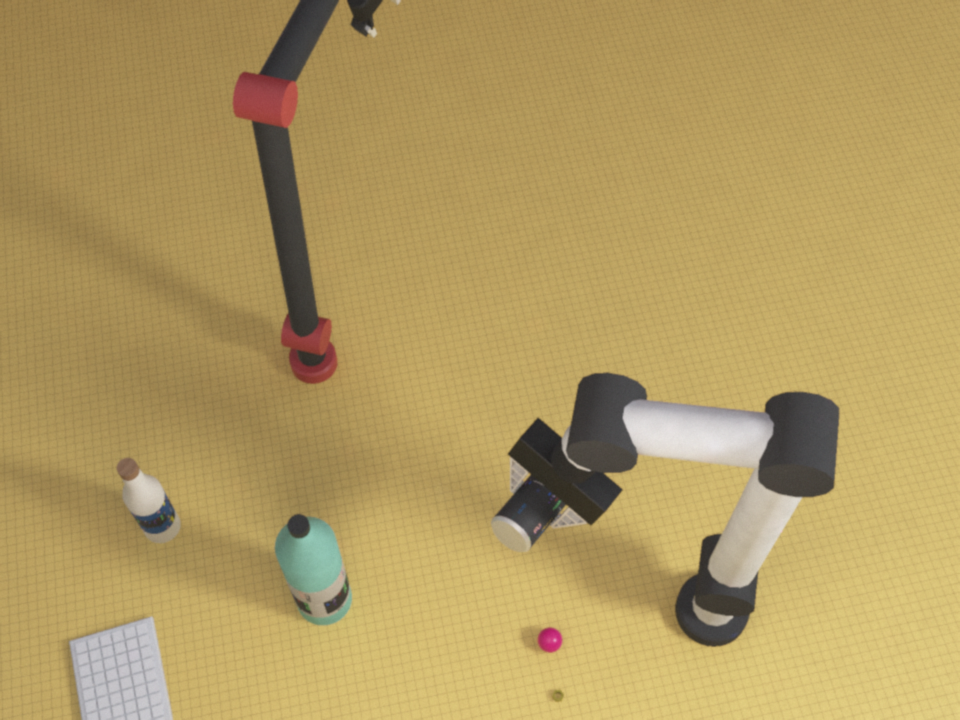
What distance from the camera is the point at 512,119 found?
2504 mm

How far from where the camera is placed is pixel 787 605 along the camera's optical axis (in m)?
2.016

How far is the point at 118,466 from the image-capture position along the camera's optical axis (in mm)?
1892

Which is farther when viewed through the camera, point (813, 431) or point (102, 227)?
point (102, 227)

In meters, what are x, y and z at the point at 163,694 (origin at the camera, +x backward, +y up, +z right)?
(-1.943, -0.508, -0.480)

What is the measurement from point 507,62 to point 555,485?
3.870 ft

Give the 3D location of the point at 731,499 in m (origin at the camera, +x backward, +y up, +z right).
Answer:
(-2.105, -0.229, 0.414)

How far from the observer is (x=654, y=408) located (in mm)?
1518

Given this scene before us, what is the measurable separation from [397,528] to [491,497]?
0.163 metres

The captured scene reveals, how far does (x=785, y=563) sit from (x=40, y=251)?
1.436 meters

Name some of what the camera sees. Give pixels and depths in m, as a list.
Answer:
- bottle [314, 569]: 1.803 m

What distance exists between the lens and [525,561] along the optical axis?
2.056 meters

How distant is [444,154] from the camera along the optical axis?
8.080 feet

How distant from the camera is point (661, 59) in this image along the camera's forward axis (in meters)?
2.576

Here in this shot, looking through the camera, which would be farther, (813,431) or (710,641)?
(710,641)

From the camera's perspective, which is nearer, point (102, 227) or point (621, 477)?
point (621, 477)

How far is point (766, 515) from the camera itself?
1584 millimetres

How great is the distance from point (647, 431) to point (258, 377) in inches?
36.46
